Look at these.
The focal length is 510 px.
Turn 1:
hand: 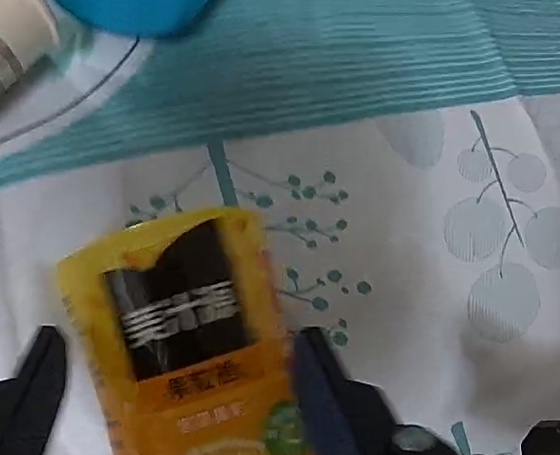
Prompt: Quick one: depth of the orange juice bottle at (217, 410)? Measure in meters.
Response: 0.110

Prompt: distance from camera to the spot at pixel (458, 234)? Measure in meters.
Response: 0.209

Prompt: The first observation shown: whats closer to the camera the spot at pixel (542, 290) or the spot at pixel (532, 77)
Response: spot at pixel (542, 290)

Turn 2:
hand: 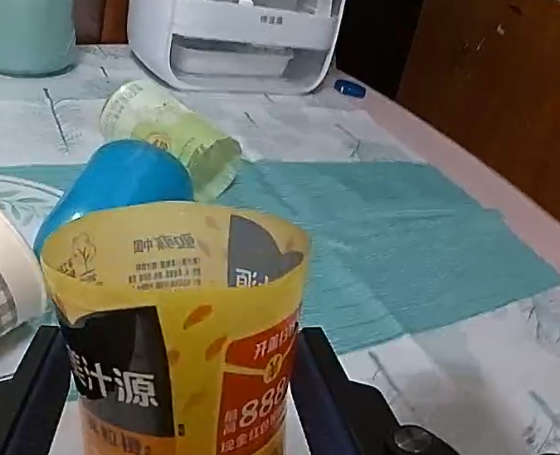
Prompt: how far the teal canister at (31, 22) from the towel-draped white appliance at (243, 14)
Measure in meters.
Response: 0.240

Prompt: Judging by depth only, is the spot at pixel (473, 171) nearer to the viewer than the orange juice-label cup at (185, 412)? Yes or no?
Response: no

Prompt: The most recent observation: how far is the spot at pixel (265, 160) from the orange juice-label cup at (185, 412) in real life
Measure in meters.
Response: 0.398

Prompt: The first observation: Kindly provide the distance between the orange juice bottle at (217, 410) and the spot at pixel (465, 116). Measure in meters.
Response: 0.180

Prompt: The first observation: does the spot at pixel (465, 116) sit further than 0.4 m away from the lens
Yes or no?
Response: no

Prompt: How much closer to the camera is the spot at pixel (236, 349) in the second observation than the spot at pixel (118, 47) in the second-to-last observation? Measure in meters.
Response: 0.097

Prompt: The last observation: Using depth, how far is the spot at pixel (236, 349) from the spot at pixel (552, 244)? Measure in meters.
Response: 0.520

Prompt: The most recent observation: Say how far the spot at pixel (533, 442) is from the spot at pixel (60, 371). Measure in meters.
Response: 0.278

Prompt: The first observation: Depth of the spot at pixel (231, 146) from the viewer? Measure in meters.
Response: 0.192

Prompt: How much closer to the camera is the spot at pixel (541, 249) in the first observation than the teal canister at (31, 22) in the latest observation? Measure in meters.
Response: 0.265

